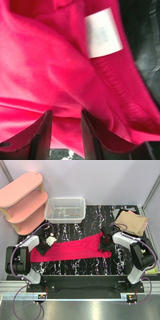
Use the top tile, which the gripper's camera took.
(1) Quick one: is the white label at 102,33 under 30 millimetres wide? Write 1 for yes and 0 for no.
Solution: 1
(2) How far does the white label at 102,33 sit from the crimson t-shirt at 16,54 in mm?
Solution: Close to 63 millimetres.
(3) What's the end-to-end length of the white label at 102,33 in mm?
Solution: around 28 millimetres
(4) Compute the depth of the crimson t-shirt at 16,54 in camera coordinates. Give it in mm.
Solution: Around 118 millimetres.
